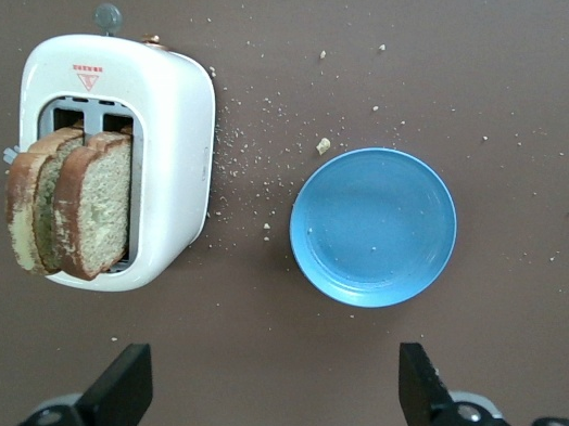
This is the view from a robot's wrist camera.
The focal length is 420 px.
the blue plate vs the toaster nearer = toaster
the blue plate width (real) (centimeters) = 19.6
